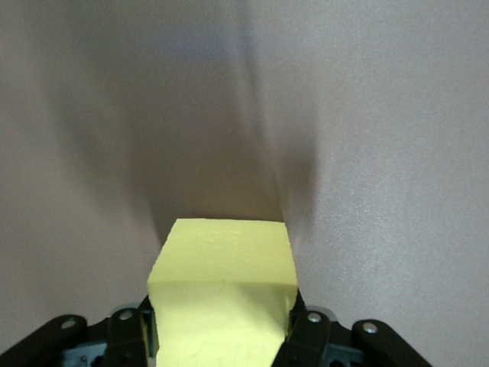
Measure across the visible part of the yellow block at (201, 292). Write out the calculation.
Real span ≈ 5.9 cm
Edges: (148, 292), (296, 292)
Apparent span = 296 − 148 = 148 px
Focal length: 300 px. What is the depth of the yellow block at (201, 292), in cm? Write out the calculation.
Distance from the camera = focal length × real span ÷ apparent span = 300 × 5.9 ÷ 148 = 12.0 cm
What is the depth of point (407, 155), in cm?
15.0
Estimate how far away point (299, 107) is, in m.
0.150
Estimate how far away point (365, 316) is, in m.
0.180
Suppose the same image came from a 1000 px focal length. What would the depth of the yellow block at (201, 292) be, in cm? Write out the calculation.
Distance from the camera = focal length × real span ÷ apparent span = 1000 × 5.9 ÷ 148 = 39.9 cm
